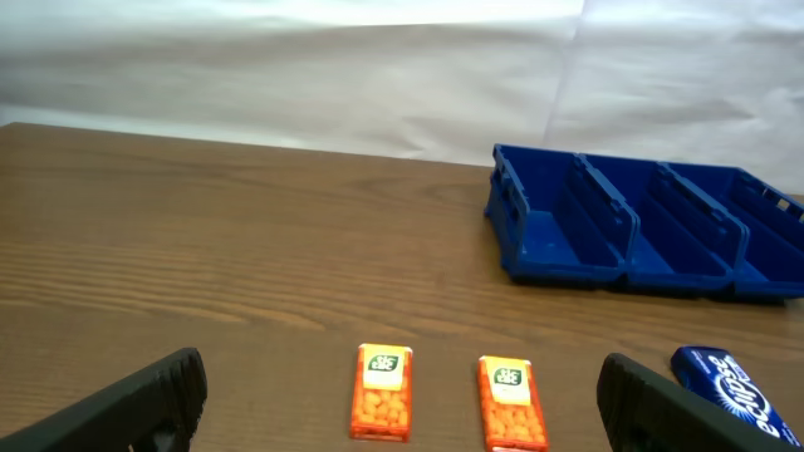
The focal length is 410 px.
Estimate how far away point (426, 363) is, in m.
0.301
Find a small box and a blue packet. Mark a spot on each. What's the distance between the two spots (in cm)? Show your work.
Small box: pixel (381, 401), depth ≈ 25.7 cm
Blue packet: pixel (710, 374), depth ≈ 27.8 cm
Offset in the image plane ≈ 22.7 cm
Depth offset = 27.8 − 25.7 = 2.1 cm
Straight-line distance = √(offset in the image plane² + depth offset²) = √(22.7² + 2.1²) = 22.8 cm
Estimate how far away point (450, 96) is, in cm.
54.8
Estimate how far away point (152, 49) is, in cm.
54.2
